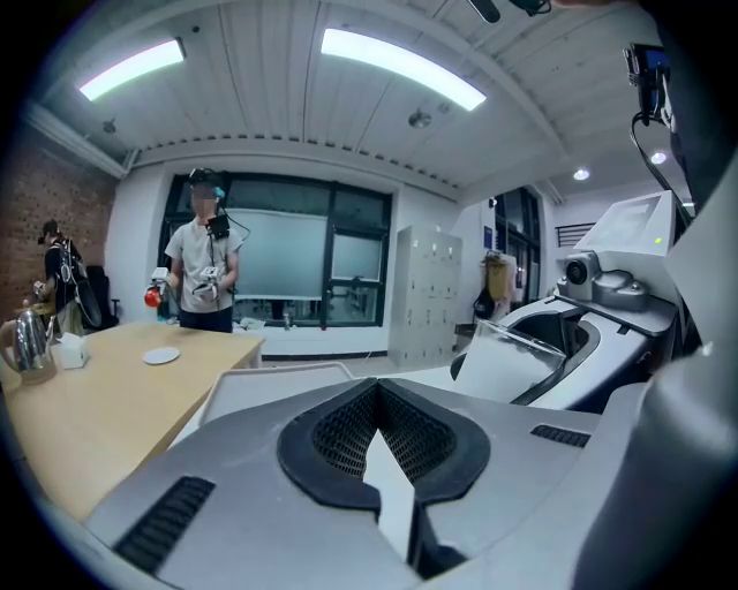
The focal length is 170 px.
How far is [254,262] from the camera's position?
212.5 centimetres

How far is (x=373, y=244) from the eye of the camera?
270.3cm

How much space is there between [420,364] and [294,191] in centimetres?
308.5

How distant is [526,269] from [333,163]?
5.86 m

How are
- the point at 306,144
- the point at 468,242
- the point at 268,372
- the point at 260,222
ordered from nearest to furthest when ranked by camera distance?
the point at 268,372 < the point at 306,144 < the point at 260,222 < the point at 468,242

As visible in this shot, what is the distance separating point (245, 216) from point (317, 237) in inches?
43.90

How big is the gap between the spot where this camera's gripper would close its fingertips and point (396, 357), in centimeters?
232.5

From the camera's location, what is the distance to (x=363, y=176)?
7.253 ft

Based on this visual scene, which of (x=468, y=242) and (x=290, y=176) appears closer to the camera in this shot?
(x=290, y=176)

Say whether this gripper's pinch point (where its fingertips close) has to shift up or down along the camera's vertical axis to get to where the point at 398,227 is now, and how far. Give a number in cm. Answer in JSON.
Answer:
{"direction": "up", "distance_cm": 102.0}

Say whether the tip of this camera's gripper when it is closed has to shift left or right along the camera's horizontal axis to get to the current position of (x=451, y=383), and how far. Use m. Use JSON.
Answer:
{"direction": "right", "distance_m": 0.253}

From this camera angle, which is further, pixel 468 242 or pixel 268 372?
pixel 468 242

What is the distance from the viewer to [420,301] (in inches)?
85.46

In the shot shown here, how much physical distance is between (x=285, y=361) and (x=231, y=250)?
158.2 centimetres

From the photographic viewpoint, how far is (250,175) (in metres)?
1.96

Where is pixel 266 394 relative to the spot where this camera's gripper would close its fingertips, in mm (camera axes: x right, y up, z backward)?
(-287, -211, -262)

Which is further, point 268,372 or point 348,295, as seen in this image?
point 348,295

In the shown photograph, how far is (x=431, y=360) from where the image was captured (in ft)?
7.58

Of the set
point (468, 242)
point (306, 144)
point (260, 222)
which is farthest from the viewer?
point (468, 242)

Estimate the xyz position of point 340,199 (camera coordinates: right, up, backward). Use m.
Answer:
(-0.526, 1.435, -2.478)

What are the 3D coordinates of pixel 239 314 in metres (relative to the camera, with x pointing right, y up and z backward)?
(-1.932, -0.303, -2.113)

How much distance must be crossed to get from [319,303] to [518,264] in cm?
532.6

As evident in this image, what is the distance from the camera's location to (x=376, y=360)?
235.6cm

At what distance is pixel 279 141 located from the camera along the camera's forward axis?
1.67 metres

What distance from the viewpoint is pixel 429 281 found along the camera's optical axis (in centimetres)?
219.2

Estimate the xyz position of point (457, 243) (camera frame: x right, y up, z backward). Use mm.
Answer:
(1173, 703, -2310)

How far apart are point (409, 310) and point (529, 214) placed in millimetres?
5956
